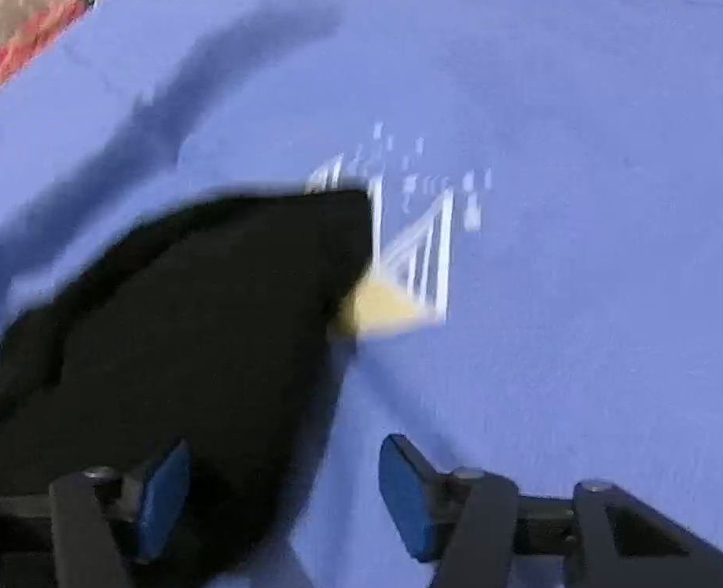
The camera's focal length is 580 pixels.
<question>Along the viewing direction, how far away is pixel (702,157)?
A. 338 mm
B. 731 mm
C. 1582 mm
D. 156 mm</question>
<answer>D</answer>
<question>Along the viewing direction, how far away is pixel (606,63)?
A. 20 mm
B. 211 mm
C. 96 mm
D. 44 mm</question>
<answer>B</answer>
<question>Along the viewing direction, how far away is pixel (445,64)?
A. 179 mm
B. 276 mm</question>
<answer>B</answer>
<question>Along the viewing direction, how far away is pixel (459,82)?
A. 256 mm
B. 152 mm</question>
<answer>A</answer>
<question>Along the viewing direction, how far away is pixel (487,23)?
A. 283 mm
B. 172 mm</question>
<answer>A</answer>
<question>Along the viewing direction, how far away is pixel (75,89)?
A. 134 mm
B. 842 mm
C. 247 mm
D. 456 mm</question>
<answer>D</answer>
